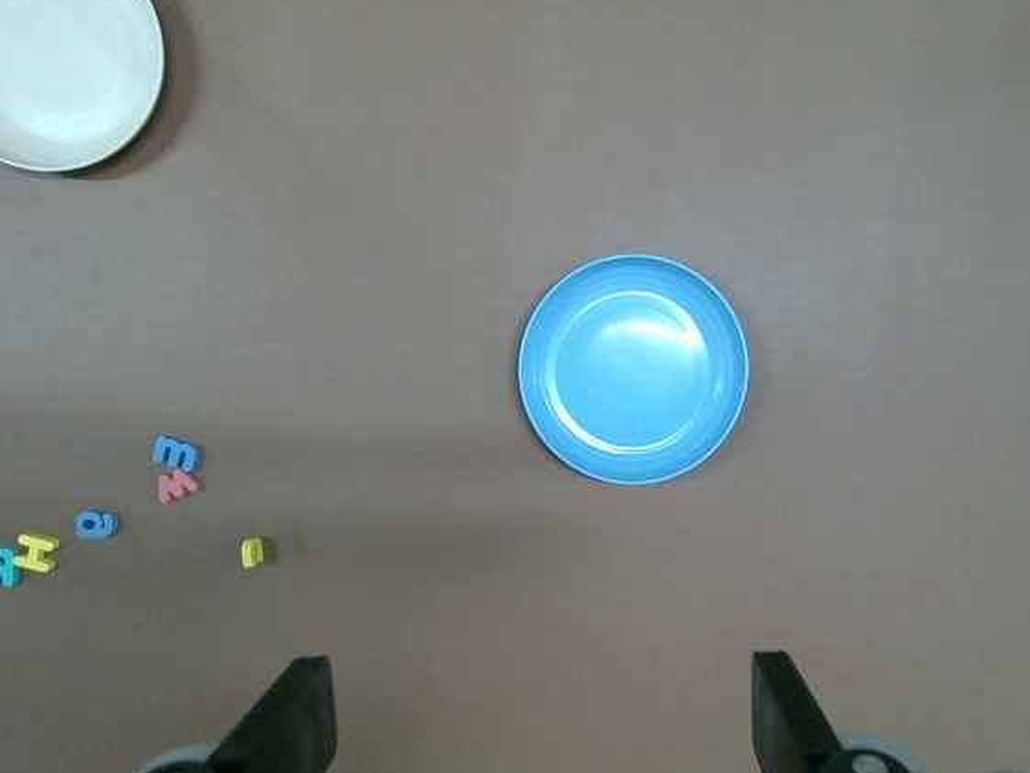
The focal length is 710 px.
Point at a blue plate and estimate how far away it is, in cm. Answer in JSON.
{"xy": [634, 369], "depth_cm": 62.6}
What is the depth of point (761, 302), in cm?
62.8
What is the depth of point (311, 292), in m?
0.625
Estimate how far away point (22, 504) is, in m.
0.638
